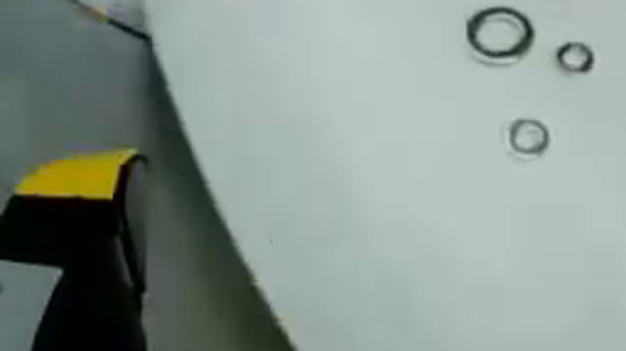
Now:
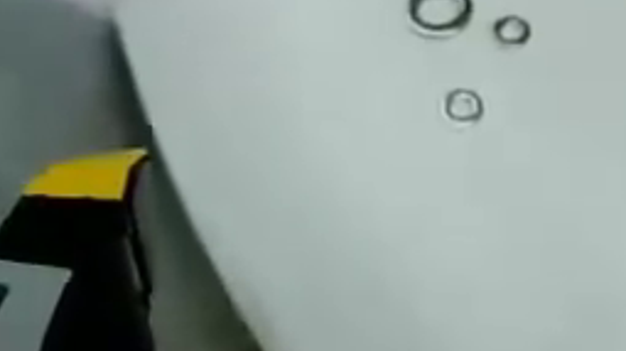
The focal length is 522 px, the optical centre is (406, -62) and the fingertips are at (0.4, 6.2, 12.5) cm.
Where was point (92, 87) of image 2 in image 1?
[125, 102]
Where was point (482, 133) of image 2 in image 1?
[545, 165]
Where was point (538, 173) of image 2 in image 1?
[604, 200]
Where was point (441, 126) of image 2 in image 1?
[504, 158]
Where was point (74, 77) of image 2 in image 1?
[107, 92]
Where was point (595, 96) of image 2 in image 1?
out of view
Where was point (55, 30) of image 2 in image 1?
[86, 45]
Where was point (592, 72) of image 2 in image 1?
out of view
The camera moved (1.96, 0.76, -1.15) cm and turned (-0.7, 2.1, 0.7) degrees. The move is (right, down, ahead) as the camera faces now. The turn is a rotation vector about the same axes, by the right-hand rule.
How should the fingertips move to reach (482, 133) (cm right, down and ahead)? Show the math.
Match in image 1: (545, 165)
Lens distortion: too large to triangulate
Depth ≈ 20.8 cm
Right of the camera ≈ 3.2 cm
Down from the camera ≈ 8.3 cm
Offset = (right, down, depth) − fingertips = (3.2, 8.3, 20.8) − (0.4, 6.2, 12.5) = (2.8, 2.1, 8.3) cm
Between the fingers? no
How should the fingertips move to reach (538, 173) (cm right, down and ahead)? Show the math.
Match in image 1: (604, 200)
Lens distortion: too large to triangulate
Depth ≈ 19.0 cm
Right of the camera ≈ 5.3 cm
Down from the camera ≈ 9.4 cm
Offset = (right, down, depth) − fingertips = (5.3, 9.4, 19.0) − (0.4, 6.2, 12.5) = (4.9, 3.2, 6.5) cm
Between the fingers? no
